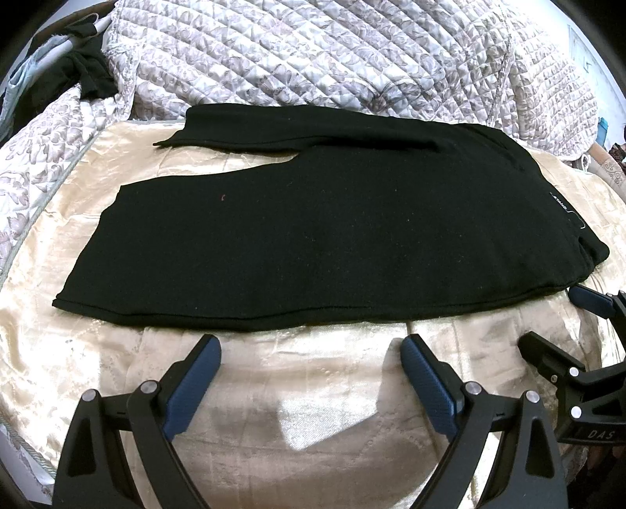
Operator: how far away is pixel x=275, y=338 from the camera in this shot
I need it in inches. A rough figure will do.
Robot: 4 inches.
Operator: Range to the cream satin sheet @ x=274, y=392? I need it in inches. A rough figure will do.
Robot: 4 inches.
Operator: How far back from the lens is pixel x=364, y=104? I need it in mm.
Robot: 336 millimetres.
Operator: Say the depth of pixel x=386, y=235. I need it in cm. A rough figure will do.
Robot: 15 centimetres.
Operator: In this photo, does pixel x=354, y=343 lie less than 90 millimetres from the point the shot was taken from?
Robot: No.
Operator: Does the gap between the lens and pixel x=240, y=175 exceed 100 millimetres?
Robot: Yes.
